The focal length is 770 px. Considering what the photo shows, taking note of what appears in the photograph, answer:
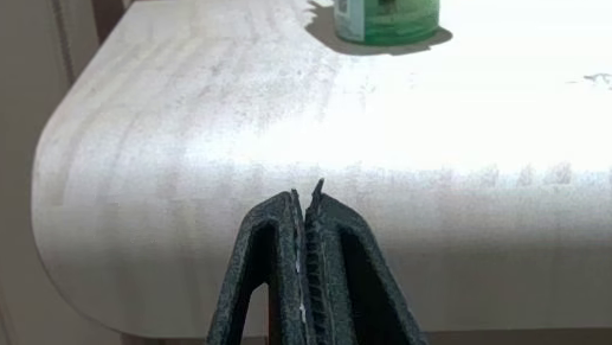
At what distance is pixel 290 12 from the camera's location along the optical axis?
363 millimetres

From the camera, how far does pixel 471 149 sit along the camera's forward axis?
9.54 inches

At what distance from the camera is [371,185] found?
239 millimetres

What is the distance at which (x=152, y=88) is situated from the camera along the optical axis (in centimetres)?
27.7

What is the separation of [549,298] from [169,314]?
0.405ft

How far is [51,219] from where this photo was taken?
0.791 ft

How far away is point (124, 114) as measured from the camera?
256 millimetres

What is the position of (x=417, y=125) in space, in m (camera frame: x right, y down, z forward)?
(0.034, -0.014, 0.248)

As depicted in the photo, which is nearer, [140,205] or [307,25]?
[140,205]

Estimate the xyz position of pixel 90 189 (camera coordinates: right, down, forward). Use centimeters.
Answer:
(-6.9, 0.5, 24.0)

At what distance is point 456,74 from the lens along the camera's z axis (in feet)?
0.929

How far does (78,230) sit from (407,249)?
0.104 m

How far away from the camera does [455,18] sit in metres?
0.344

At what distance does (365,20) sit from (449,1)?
2.73 inches

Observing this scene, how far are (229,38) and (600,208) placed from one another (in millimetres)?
166

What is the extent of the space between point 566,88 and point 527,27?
0.224 feet

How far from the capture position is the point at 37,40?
56.8 centimetres

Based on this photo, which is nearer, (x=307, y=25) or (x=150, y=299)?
(x=150, y=299)

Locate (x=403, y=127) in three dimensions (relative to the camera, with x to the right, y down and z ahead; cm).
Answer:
(3.0, -1.3, 24.7)

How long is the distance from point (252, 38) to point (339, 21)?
0.120 ft
